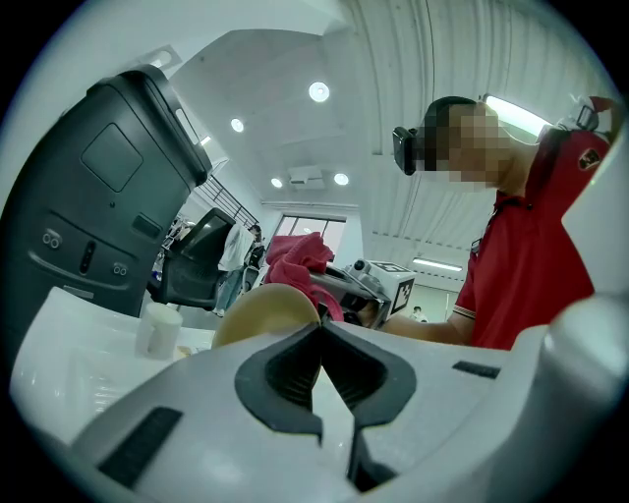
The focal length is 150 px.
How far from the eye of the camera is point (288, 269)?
13.8 cm

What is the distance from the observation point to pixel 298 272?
139mm

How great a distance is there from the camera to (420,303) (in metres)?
3.657

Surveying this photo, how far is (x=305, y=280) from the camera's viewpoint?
0.139 meters

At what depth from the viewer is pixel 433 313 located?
11.195ft

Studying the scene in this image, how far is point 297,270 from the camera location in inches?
5.46

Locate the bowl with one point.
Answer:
(264,311)

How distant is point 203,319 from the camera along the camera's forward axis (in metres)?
1.497

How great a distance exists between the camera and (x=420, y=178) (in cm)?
145.9
